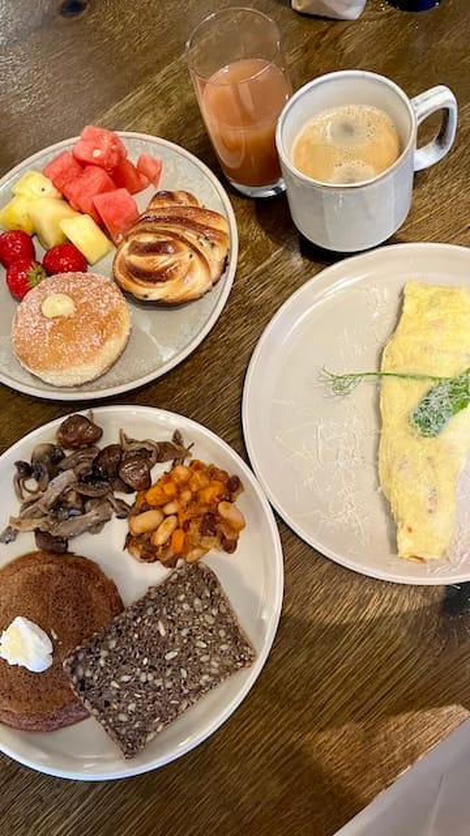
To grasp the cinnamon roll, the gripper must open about 0.082 metres.
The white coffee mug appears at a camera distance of 0.853 metres.
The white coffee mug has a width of 0.097 metres.
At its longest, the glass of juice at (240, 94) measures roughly 0.129 metres.
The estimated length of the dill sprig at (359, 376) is 0.085 metres.
